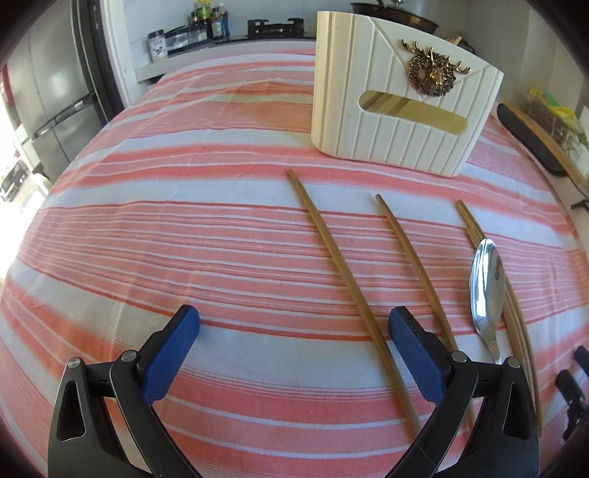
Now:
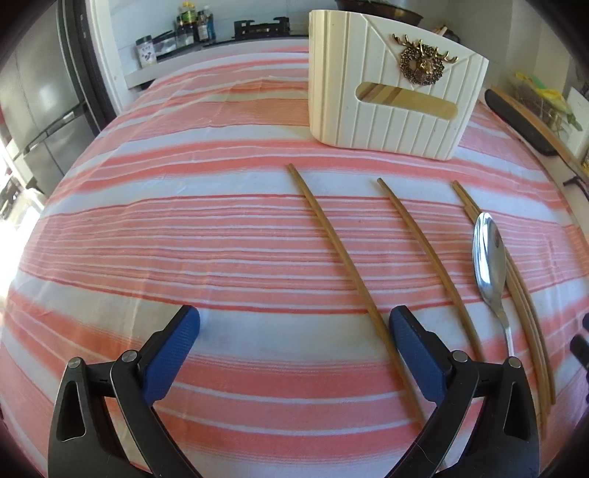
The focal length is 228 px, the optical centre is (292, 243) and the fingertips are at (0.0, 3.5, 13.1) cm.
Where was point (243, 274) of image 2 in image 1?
[225, 289]
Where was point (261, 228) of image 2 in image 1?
[248, 241]
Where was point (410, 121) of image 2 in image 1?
[416, 134]
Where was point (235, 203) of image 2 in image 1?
[224, 213]
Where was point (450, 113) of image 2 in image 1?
[459, 127]
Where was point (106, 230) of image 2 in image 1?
[99, 229]
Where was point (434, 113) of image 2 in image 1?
[442, 126]
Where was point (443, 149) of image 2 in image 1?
[449, 165]
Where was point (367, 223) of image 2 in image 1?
[360, 243]
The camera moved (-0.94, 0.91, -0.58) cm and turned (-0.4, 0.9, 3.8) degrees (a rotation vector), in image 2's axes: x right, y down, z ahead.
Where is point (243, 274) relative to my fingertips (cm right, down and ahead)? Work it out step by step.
Match in image 1: (225, 289)
Lens distortion: small
Corrected for the turn = (225, 289) rotated by (0.4, -0.9, -3.8) degrees = (224, 292)
Disparity in x = 224 - 243 = -19 px
Pixels from centre = 224 - 292 = -68 px
Depth = (focal length × move right - pixels from centre × move ahead) / disparity = (228 × (-0.94) - (-68) × (-0.58)) / (-19) = (-214.32 - 39.44) / (-19) = -253.76 / (-19) = 13.4 cm
Right of the camera = (x - centre x) × depth / focal length = (243 - 292) × 13.4 / 228 = -2.9 cm
Down from the camera = (y - centre y) × depth / focal length = (274 - 243) × 13.4 / 228 = 1.8 cm
From the fingertips = (right, down, depth) - fingertips = (-2.9, 1.8, 13.4) - (0.0, 3.5, 13.1) = (-2.9, -1.7, 0.3) cm
Between the fingers? maybe
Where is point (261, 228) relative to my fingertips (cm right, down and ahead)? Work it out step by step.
Match in image 1: (248, 241)
Lens distortion: small
Corrected for the turn = (248, 241) rotated by (0.4, -0.9, -3.8) degrees = (244, 242)
Disparity in x = 244 - 261 = -17 px
Pixels from centre = 244 - 292 = -48 px
Depth = (focal length × move right - pixels from centre × move ahead) / disparity = (228 × (-0.94) - (-48) × (-0.58)) / (-17) = (-214.32 - 27.84) / (-17) = -242.16 / (-17) = 14.2 cm
Right of the camera = (x - centre x) × depth / focal length = (261 - 292) × 14.2 / 228 = -1.9 cm
Down from the camera = (y - centre y) × depth / focal length = (228 - 243) × 14.2 / 228 = -0.9 cm
From the fingertips = (right, down, depth) - fingertips = (-1.9, -0.9, 14.2) - (0.0, 3.5, 13.1) = (-1.9, -4.4, 1.1) cm
Between the fingers? no
